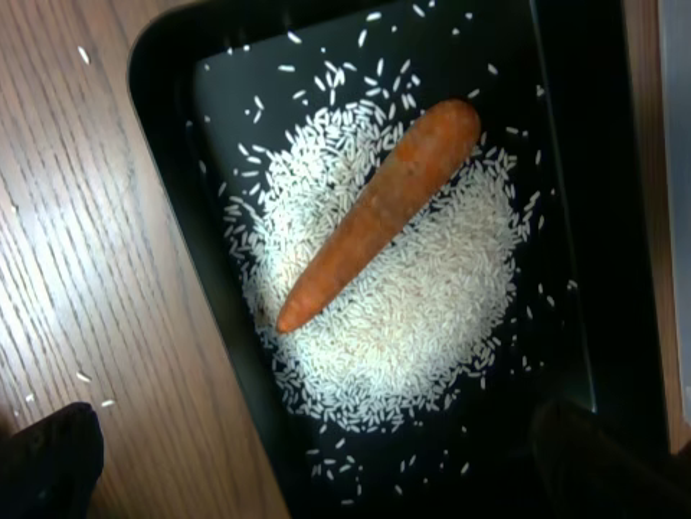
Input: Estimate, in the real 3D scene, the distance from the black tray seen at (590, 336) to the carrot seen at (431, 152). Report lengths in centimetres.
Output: roughly 14.6 centimetres
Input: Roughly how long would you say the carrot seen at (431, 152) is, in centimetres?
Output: roughly 12.8 centimetres
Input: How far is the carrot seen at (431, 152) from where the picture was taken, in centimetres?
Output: roughly 19.3 centimetres
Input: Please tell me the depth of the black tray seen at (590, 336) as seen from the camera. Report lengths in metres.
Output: roughly 0.252 metres
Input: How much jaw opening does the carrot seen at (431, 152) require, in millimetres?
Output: roughly 22 millimetres
